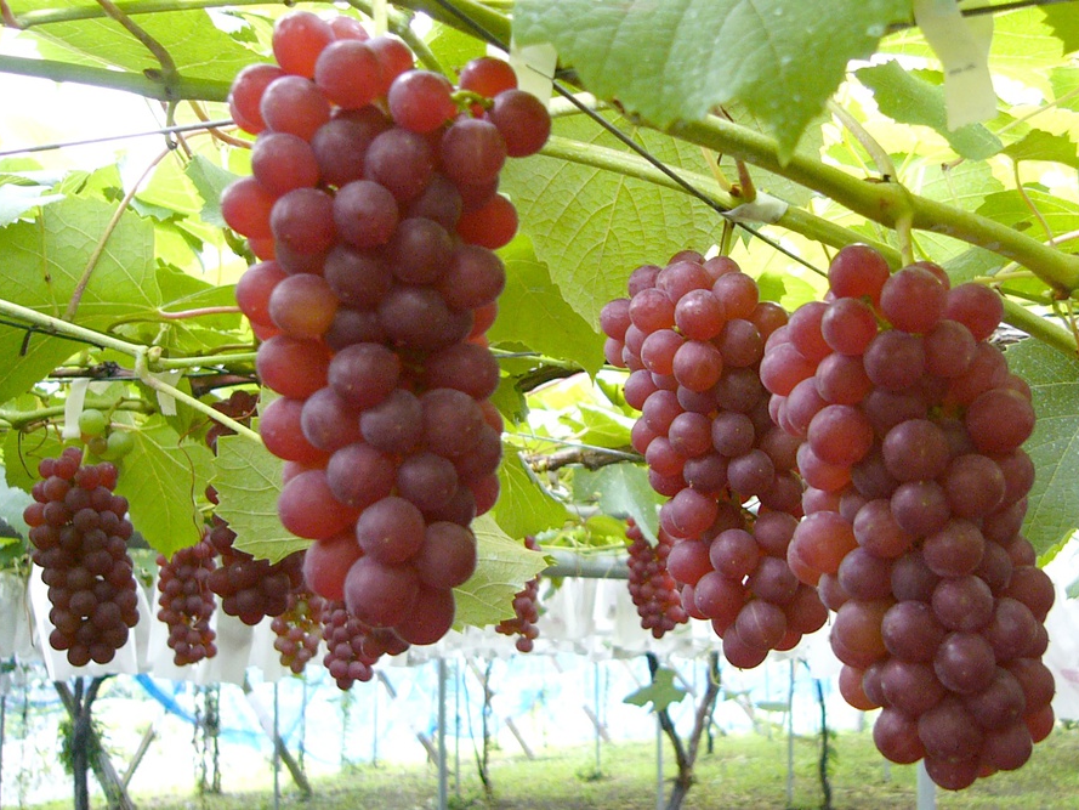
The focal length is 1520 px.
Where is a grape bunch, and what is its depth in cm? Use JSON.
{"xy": [376, 306], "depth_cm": 45.2}
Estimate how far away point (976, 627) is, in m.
0.497
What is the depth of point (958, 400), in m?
0.511
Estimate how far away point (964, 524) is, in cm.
50.0
